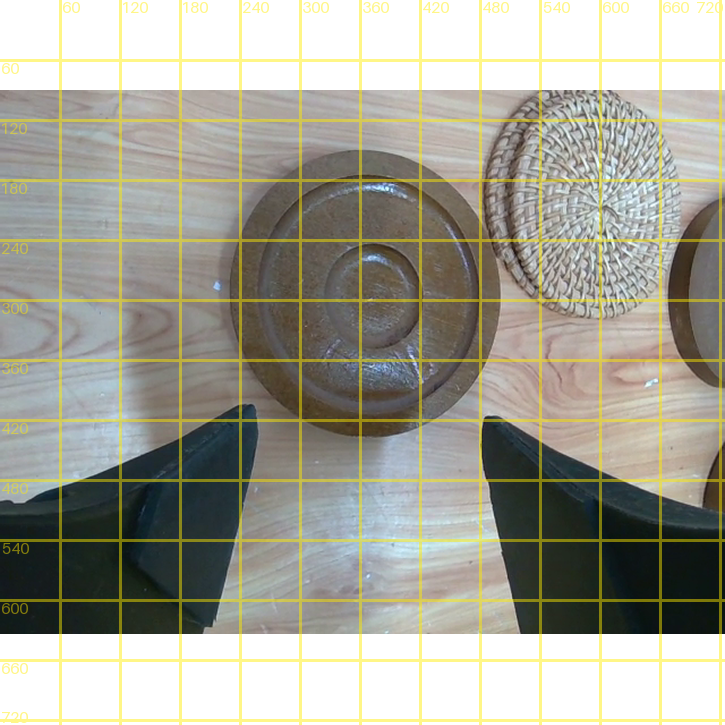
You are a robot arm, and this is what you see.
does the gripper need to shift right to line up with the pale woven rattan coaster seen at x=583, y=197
Yes.

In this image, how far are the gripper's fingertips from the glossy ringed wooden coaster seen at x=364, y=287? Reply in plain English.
The distance separating the glossy ringed wooden coaster seen at x=364, y=287 from the fingertips is 5cm.

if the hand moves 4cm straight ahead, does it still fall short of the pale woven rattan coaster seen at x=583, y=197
Yes.

